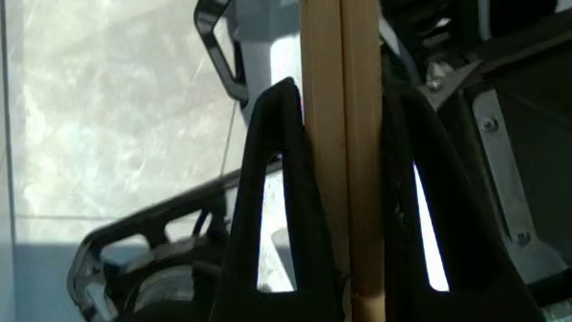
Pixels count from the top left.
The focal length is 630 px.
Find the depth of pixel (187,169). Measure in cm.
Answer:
The depth is 124.1 cm.
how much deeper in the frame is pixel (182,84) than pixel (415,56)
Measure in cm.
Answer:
28.1 cm behind.
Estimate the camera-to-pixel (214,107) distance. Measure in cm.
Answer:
The depth is 115.8 cm.
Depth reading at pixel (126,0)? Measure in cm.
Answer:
Somewhere near 99.0 cm.
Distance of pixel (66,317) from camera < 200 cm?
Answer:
yes
